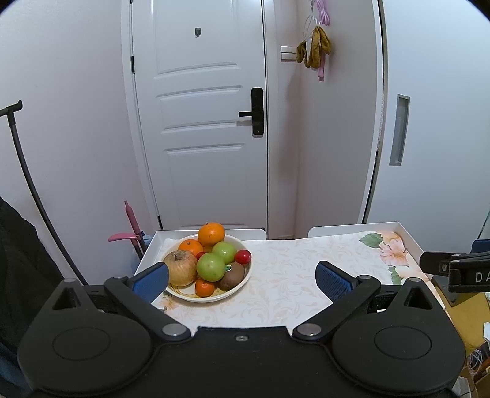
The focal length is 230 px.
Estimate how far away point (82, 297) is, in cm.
6.9
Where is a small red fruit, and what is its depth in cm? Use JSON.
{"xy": [243, 256], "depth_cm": 44.4}
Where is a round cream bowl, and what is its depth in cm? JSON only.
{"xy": [245, 283], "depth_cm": 40.3}
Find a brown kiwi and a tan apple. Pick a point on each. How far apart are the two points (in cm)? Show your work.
Brown kiwi: at (231, 275), depth ≈ 40.6 cm
Tan apple: at (181, 267), depth ≈ 39.6 cm
Offset across the image ≈ 9.3 cm
Depth offset = 40.6 - 39.6 = 1.0 cm
Straight-line distance = √(offset across the image² + depth offset²) = √(9.3² + 1.0²) = 9.4 cm
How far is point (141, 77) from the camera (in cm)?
106.6
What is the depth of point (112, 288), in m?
0.080
